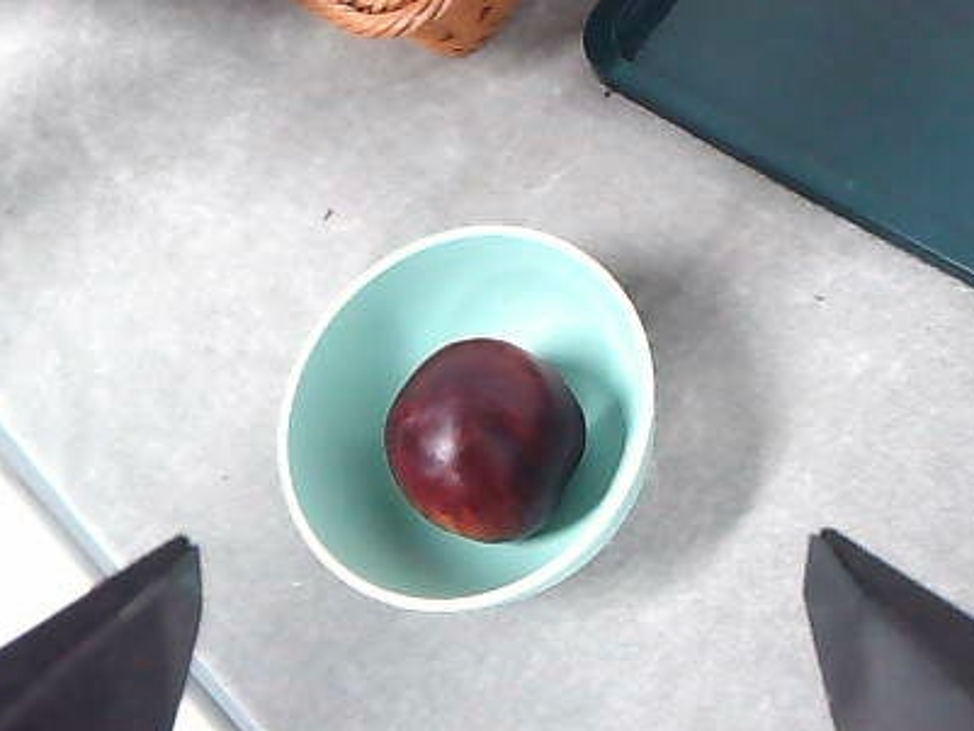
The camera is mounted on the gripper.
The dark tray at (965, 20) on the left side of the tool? no
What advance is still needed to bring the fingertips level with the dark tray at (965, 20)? approximately 28.1 centimeters
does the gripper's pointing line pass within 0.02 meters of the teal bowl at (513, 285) no
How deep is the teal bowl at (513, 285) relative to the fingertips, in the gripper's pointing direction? approximately 22.6 centimeters
